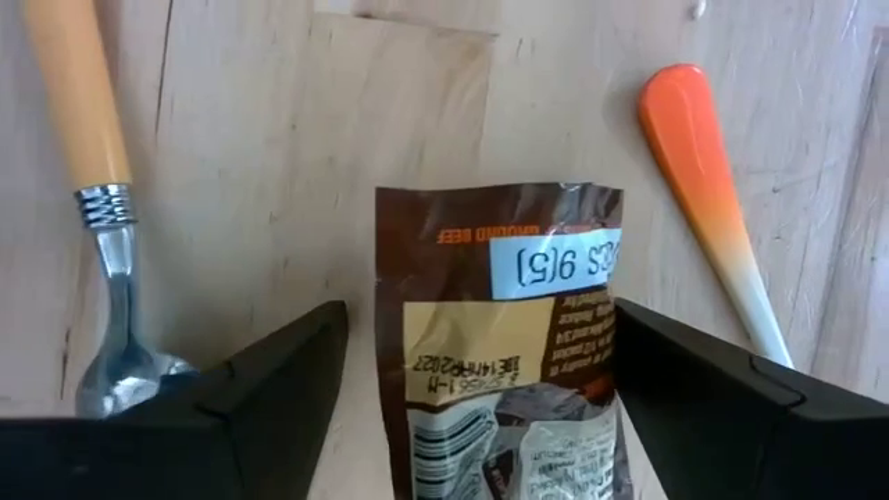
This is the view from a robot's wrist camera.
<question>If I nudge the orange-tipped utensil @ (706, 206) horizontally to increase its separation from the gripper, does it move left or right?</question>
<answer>right</answer>
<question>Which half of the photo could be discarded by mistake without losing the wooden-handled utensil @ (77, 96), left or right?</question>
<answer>right</answer>
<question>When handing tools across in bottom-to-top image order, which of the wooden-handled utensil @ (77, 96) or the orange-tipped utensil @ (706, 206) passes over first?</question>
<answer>the orange-tipped utensil</answer>
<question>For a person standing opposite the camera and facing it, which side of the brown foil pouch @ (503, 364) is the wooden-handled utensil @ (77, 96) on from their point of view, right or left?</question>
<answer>right</answer>
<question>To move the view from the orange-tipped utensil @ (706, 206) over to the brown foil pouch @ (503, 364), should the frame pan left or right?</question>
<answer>left</answer>
